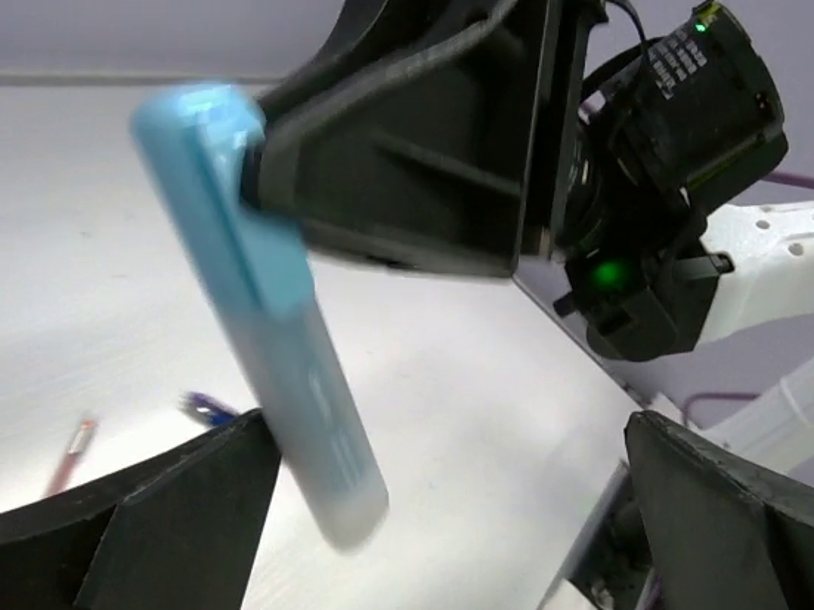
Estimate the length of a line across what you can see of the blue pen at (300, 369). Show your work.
Physical span ≈ 11.3 cm
Edge pixels: (182, 87), (369, 534)
Apparent span = √((369 − 182)² + (534 − 87)²) = 485 px
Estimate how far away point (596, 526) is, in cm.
61.2
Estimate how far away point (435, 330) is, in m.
0.673
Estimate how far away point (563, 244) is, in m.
0.243
